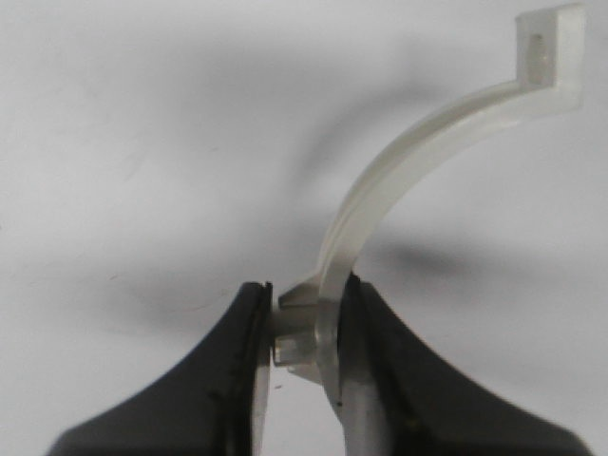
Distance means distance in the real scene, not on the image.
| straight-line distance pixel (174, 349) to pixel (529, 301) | 145 millimetres |
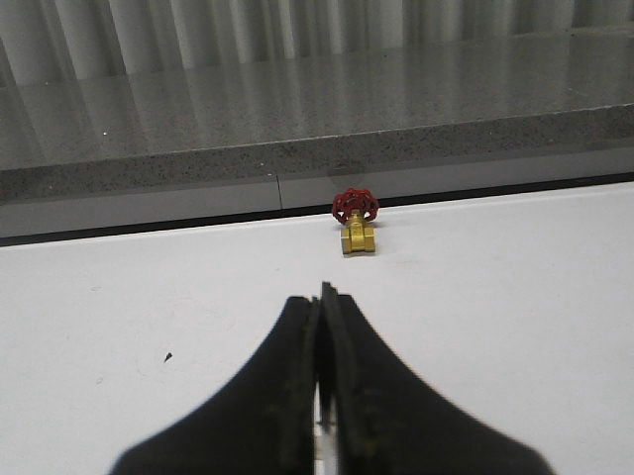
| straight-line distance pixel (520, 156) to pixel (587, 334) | 257 millimetres |
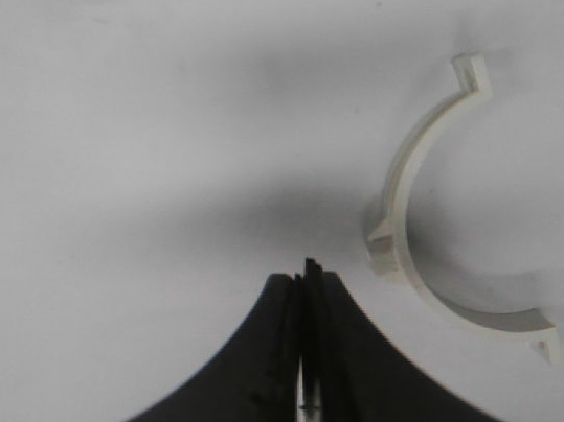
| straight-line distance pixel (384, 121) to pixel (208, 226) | 97 millimetres |
